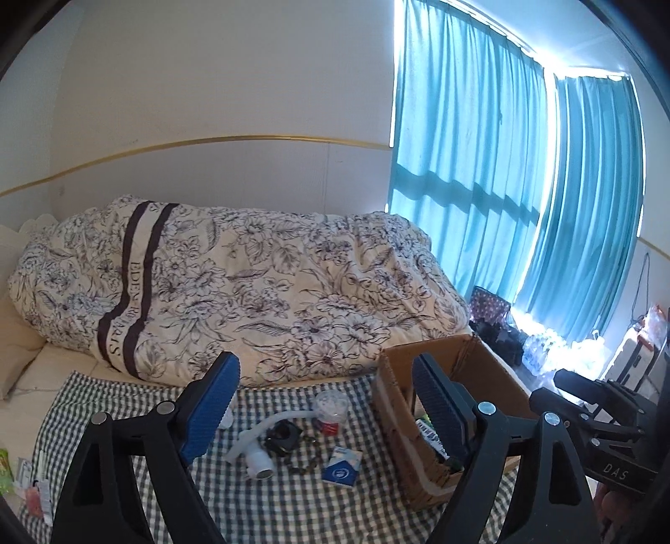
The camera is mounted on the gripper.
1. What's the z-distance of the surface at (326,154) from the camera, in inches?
43.8
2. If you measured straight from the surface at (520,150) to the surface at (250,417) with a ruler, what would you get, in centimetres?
217.3
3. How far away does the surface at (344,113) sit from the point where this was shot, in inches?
40.7
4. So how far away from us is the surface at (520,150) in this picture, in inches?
50.0
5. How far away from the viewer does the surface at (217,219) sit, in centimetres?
78.3
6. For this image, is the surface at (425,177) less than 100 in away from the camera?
Yes
